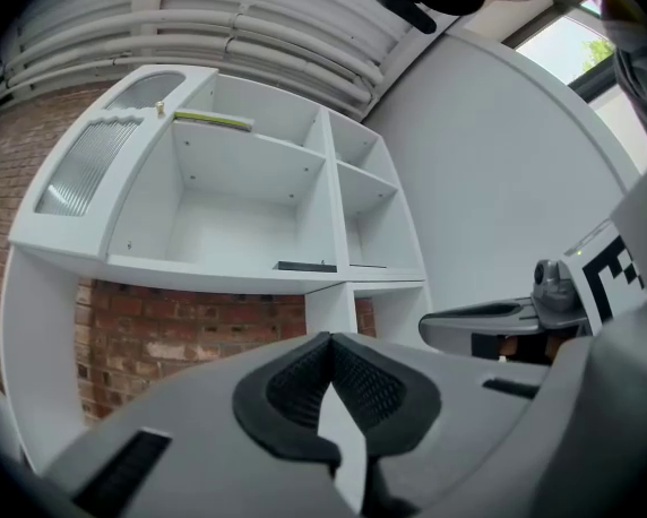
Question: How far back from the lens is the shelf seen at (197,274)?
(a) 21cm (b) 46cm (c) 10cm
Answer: a

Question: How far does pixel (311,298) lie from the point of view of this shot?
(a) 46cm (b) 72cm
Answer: a

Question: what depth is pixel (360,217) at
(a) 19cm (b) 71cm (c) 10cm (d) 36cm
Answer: b

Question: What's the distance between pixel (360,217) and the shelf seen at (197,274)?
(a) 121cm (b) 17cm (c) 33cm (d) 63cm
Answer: d

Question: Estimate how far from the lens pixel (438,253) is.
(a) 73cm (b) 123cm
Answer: a

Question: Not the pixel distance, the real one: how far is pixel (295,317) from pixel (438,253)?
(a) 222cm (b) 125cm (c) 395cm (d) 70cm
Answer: d

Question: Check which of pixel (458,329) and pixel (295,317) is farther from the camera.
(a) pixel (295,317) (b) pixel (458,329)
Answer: a

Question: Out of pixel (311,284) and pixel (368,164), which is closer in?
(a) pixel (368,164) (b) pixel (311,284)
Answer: b

